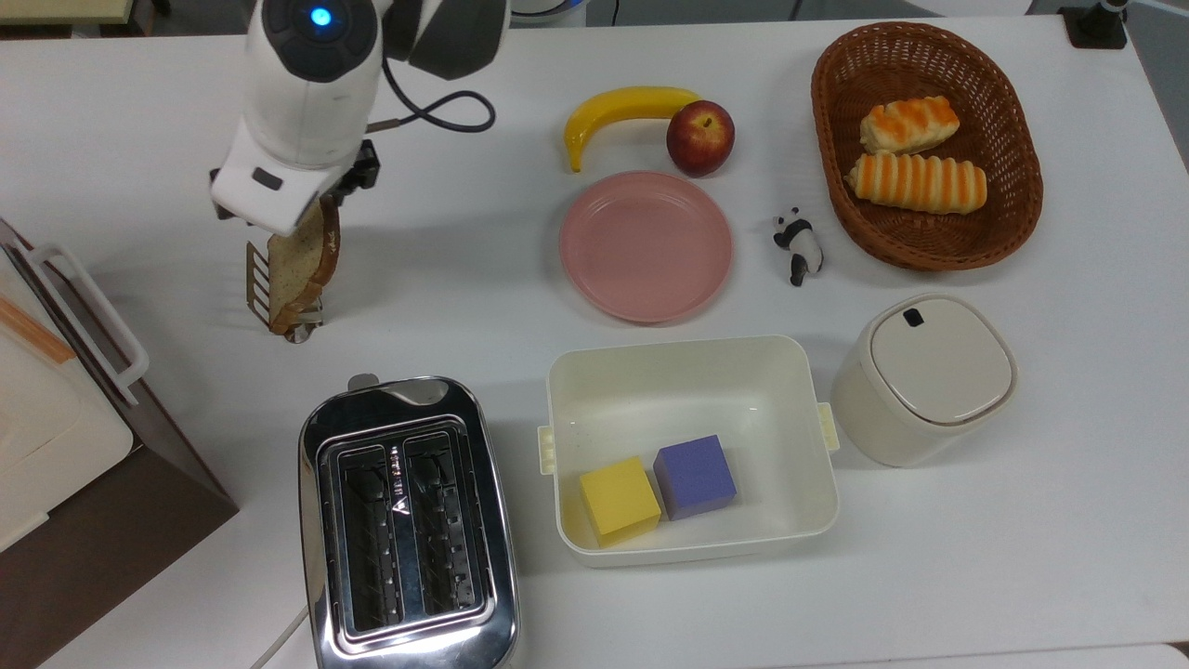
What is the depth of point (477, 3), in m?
0.591
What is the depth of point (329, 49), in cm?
51.0
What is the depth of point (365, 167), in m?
0.759
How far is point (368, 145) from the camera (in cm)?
76.1
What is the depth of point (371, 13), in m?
0.522
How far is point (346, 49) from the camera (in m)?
0.514
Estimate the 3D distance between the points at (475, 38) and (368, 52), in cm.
10.2
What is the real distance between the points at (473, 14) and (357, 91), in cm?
11.3
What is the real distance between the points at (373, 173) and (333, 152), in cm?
16.5
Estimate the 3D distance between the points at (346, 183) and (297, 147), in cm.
19.4
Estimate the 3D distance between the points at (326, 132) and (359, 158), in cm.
19.0
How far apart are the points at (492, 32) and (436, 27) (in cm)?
4.3
